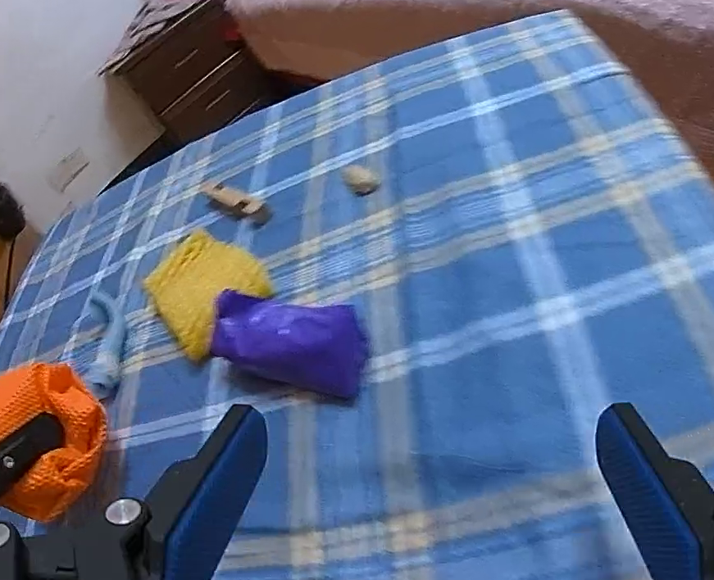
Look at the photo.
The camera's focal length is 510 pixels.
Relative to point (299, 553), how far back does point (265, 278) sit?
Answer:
roughly 8.5 centimeters
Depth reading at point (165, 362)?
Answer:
roughly 25.8 centimeters
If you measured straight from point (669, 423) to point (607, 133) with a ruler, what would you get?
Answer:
roughly 15.1 centimeters
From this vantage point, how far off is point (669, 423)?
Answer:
roughly 12.9 centimeters
